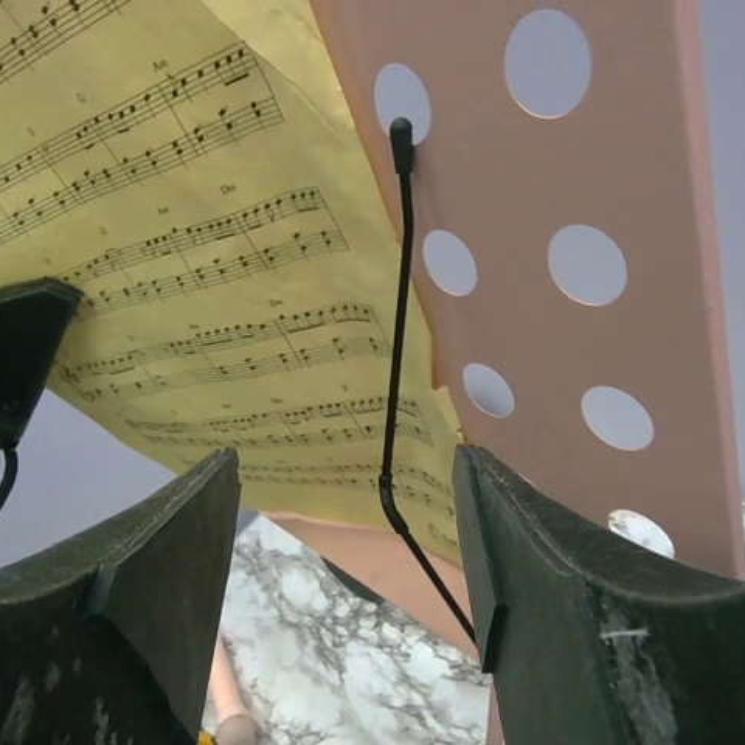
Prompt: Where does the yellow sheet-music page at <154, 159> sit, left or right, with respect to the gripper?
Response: Left.

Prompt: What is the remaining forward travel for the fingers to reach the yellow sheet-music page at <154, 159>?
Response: ~3.6 in.

